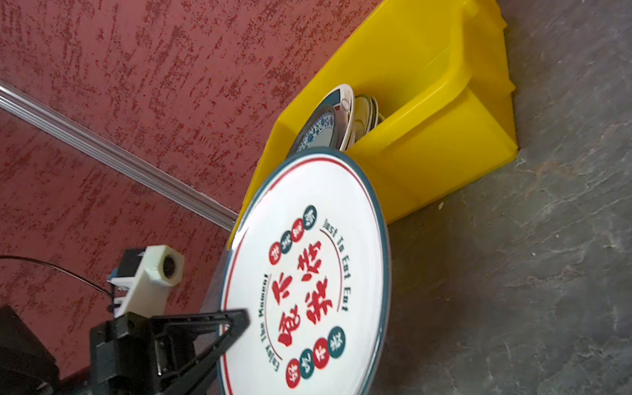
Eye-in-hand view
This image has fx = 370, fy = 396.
Q1. Which is nearer to the camera, would you say: the point at <247, 290> or the point at <578, 264>?
A1. The point at <578, 264>.

Q2. Which is nearer to the camera, would you say: the point at <452, 343> or the point at <177, 41>?
A2. The point at <452, 343>.

Q3. Which is nearer to the camera, would you say: the point at <293, 384> or the point at <206, 265>?
A3. The point at <293, 384>.

Q4. dist the point at <247, 290> to the point at <293, 384>? No need to be exact.
A4. 99 mm.

Q5. camera to the point at <458, 71> distance pls
No need to be exact.
A5. 234 mm.

